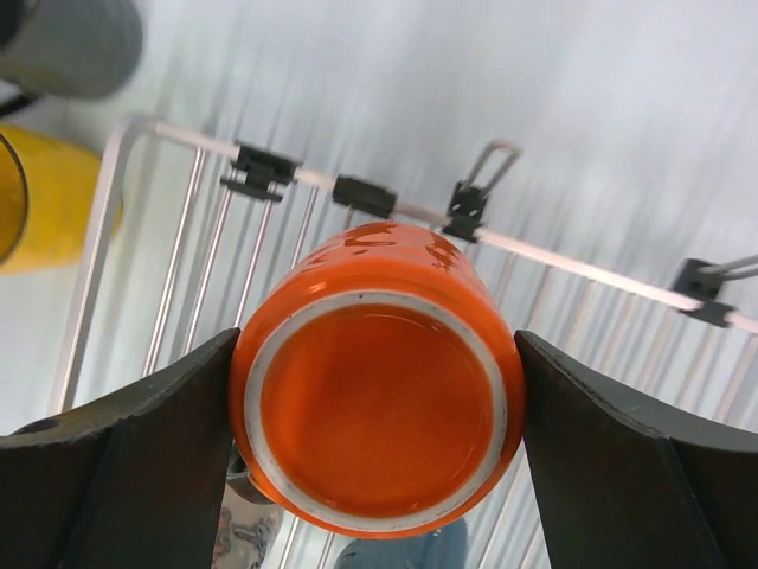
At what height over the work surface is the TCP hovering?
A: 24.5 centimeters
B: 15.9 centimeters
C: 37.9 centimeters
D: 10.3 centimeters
B: 15.9 centimeters
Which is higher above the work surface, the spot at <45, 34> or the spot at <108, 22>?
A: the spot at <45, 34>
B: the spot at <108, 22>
A: the spot at <45, 34>
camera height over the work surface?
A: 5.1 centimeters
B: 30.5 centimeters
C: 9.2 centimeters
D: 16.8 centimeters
B: 30.5 centimeters
